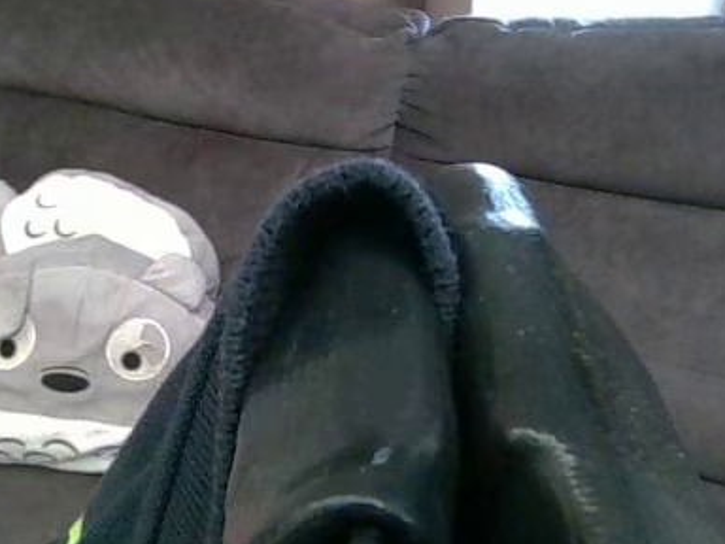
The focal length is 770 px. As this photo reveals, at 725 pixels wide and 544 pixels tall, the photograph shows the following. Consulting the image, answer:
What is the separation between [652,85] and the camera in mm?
884

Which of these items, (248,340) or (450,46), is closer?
(248,340)

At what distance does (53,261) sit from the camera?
2.419 feet

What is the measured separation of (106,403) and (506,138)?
0.546 meters

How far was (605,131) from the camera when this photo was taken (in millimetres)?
895

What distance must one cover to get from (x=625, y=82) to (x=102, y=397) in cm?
66.7

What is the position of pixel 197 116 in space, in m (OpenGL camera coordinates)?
(-0.226, 0.212, -1.028)

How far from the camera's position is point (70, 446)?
2.413 ft

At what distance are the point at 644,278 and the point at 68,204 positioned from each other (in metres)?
0.653

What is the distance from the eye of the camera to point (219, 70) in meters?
1.019

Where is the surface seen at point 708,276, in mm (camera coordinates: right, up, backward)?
(371, -4, -851)

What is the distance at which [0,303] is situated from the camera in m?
0.717

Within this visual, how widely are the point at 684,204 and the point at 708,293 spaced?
0.103m

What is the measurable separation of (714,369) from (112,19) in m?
0.896

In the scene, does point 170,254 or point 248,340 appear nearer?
point 248,340

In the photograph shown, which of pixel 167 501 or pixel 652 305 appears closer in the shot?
pixel 167 501

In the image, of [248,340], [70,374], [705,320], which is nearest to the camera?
[248,340]

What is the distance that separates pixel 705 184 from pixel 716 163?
0.98 inches

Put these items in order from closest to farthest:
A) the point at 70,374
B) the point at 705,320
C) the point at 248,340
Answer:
the point at 248,340, the point at 70,374, the point at 705,320

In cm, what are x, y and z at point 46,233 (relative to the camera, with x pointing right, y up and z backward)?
(-35.9, 4.4, -85.0)

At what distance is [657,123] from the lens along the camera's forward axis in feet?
2.885

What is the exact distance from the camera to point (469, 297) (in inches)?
2.68

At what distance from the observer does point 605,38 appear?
92.0 cm
